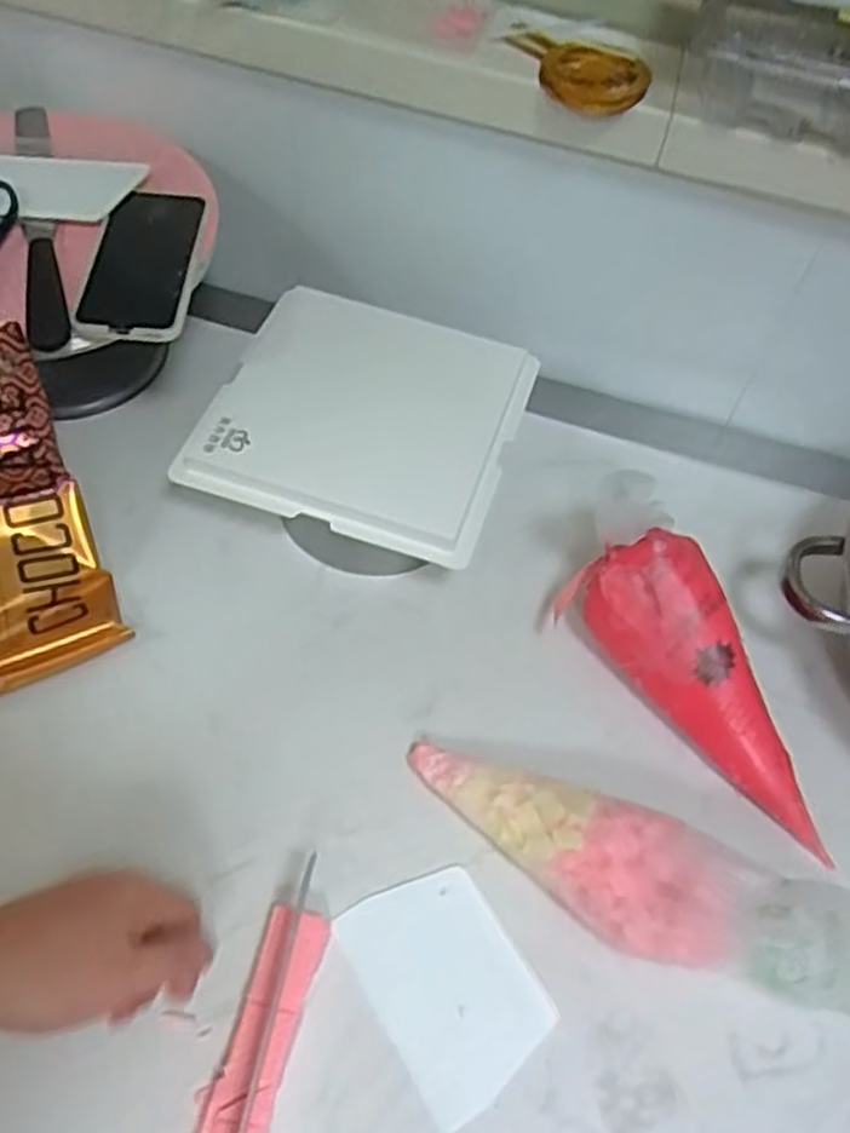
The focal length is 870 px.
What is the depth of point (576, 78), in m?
0.643
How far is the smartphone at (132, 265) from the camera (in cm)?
68.4
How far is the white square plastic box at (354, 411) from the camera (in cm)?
71.6
